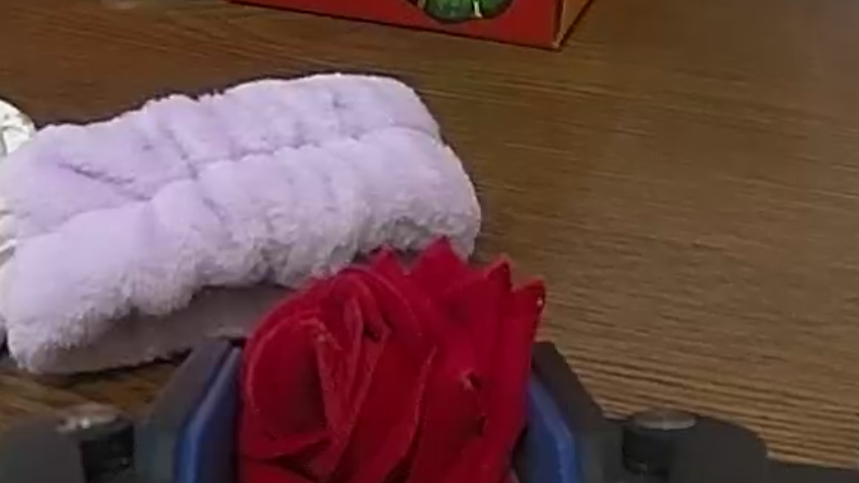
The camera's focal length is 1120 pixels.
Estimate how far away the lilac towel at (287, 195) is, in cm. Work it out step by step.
Actual span ~ 9.6 cm
Edges: (7, 264), (454, 155)
Span in the image = sqrt((454 - 7)**2 + (264 - 155)**2) = 460 px
Distance from the camera = focal length * actual span / span in the image = 1120 * 9.6 / 460 = 23.4 cm
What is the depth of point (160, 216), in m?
0.21
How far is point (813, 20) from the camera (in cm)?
41.3
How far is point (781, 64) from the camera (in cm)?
37.4
